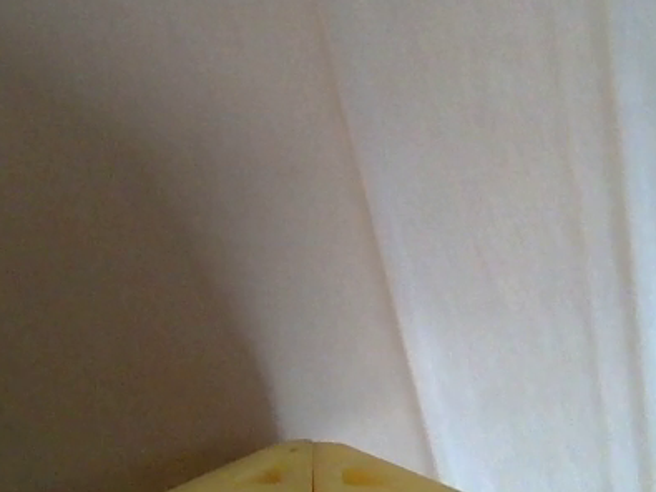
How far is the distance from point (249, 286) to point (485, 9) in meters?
0.061

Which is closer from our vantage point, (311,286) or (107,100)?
(107,100)

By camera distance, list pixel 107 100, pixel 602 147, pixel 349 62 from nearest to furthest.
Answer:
pixel 107 100 → pixel 349 62 → pixel 602 147

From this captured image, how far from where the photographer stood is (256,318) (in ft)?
0.320

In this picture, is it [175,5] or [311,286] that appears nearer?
[175,5]

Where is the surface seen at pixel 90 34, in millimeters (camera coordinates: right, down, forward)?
(-28, -25, 77)

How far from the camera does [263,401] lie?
0.101 metres

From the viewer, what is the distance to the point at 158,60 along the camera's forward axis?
0.082 m

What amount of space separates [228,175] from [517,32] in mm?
58

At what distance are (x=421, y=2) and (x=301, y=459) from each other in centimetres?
7.1

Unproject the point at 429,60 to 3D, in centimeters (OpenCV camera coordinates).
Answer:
(1.6, -3.0, 10.7)

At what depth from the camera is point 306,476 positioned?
80mm

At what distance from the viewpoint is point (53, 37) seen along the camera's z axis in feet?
0.243

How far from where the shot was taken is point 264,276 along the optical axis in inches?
3.82

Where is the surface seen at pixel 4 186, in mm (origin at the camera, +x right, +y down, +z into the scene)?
(-37, -7, 74)

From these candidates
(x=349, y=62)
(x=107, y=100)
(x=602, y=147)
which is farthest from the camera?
(x=602, y=147)

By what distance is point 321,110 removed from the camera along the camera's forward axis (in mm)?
98

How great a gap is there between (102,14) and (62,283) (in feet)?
0.108

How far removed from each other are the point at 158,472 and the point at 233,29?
0.062 metres

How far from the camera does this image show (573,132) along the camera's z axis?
12.0 centimetres

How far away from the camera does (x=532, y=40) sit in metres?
0.115

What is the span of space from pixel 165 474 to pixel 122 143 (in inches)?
1.85

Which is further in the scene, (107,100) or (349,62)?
(349,62)
